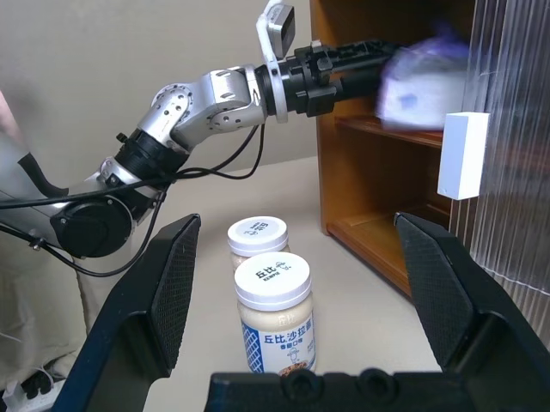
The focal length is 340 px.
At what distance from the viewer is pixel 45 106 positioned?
0.851 meters

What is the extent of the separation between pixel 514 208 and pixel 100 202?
32.9 centimetres

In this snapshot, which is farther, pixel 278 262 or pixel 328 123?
pixel 328 123

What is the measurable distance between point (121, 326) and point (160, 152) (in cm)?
28.7

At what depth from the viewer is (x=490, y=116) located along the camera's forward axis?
21.0cm

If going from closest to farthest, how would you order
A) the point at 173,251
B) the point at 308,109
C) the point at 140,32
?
the point at 173,251 < the point at 308,109 < the point at 140,32

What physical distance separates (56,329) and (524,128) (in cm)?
122.8

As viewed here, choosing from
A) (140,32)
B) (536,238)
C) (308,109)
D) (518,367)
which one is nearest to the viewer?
(518,367)

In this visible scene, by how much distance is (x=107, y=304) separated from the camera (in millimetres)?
69

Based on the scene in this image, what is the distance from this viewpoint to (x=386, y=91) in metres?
0.306

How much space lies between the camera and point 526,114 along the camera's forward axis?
192 millimetres

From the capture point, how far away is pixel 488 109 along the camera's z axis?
8.30 inches

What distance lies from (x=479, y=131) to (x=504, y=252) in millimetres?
82

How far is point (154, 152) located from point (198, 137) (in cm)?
4.6

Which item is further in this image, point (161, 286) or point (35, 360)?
point (35, 360)

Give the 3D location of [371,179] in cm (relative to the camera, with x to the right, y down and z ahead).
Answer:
(12.9, -3.4, 43.5)

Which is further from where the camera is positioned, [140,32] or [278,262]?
[140,32]

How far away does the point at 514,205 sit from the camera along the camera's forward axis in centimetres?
20.9

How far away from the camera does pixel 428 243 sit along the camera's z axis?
0.088m

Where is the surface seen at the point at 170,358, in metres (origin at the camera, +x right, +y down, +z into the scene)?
(-0.023, 0.035, 0.077)

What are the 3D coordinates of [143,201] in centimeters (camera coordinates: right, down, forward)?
(-12.9, -0.5, 34.2)

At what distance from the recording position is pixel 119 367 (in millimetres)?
64

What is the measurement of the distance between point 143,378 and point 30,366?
1.263m
